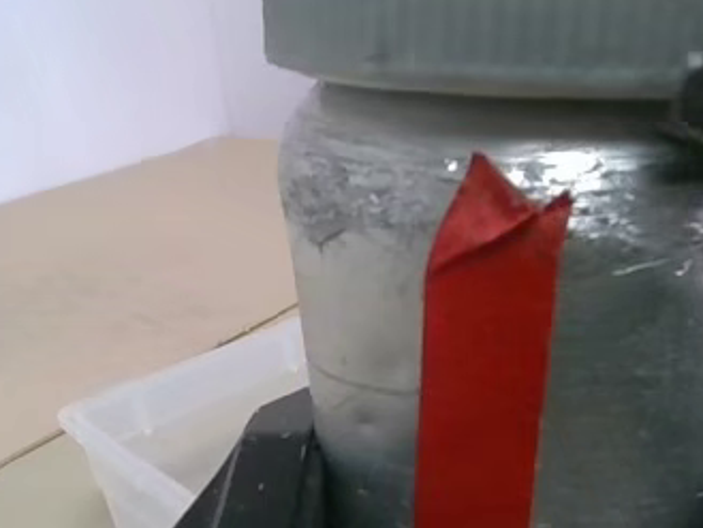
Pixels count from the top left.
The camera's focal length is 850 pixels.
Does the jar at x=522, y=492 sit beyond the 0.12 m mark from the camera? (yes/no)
No.
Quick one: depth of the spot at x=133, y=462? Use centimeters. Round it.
Approximately 21 cm.
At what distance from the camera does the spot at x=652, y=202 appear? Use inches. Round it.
Approximately 2 in.
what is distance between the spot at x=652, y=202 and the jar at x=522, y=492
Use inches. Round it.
Approximately 1 in.
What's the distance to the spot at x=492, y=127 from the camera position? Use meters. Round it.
Approximately 0.06 m.
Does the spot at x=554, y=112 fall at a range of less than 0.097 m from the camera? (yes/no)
Yes.
